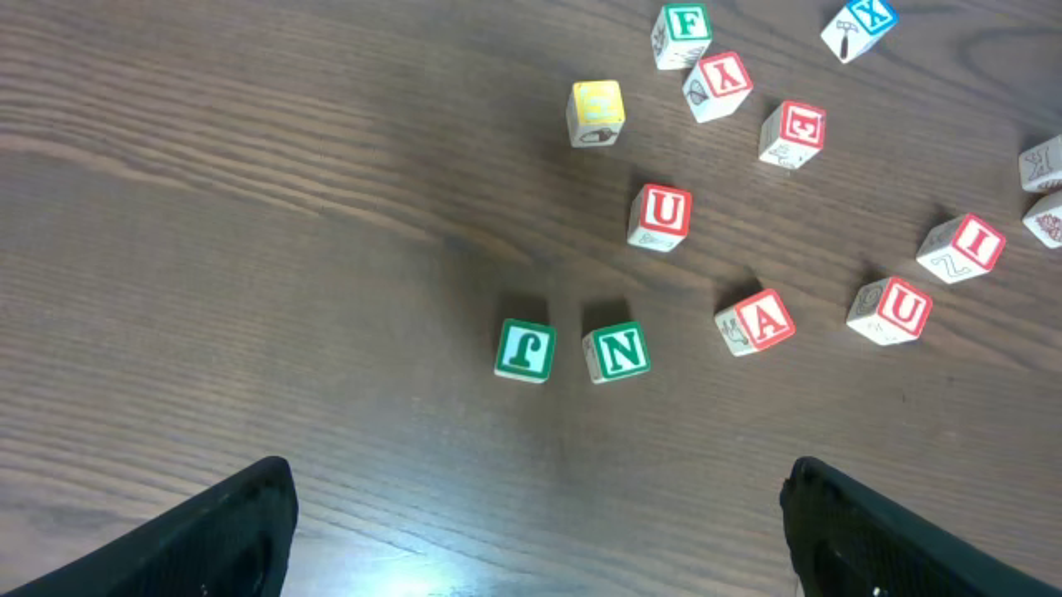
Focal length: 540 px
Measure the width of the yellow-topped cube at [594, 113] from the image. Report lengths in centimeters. Around 3.6 centimeters across.
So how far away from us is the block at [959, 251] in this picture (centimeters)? Maybe 34.3 centimeters.
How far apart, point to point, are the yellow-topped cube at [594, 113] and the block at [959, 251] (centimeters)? Approximately 25.1 centimeters.
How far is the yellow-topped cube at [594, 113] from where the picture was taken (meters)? The depth is 0.341 meters.
